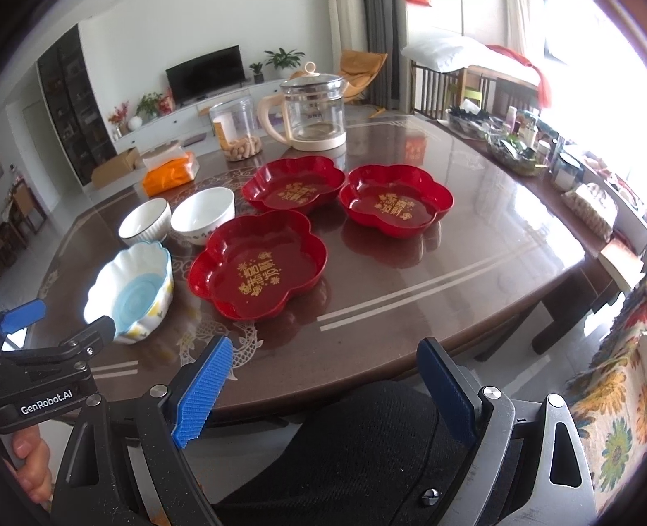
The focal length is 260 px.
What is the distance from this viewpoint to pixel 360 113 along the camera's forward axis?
2.197 m

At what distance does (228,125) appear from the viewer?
52.9cm

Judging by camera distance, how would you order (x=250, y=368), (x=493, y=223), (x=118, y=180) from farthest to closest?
(x=118, y=180) > (x=493, y=223) > (x=250, y=368)

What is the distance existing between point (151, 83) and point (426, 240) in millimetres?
3320

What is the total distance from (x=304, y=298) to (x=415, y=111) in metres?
2.632

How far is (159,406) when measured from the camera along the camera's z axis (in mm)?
59

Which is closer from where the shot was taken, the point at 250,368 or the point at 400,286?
the point at 250,368

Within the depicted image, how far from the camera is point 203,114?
7.254 feet

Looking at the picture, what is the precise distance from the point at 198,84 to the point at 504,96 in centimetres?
364.4

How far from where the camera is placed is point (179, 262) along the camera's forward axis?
0.374 m

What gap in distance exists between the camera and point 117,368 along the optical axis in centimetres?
25.1

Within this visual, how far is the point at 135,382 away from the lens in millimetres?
239

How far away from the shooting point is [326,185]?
1.501ft

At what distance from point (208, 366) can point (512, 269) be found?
1.298 feet

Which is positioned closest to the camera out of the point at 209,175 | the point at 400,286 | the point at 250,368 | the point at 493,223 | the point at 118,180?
the point at 250,368

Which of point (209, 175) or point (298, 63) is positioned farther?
point (298, 63)

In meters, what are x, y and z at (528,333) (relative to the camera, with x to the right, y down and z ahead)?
(0.765, 0.256, 0.698)

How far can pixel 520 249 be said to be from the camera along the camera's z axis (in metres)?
0.327

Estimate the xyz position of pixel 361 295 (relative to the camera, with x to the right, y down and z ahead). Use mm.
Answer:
(46, 39, 307)

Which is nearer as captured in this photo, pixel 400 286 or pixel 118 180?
pixel 400 286

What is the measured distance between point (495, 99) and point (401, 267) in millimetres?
3500

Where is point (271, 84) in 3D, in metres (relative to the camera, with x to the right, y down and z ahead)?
(-0.572, -1.980, 2.290)

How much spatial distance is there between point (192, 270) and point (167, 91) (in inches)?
122.06
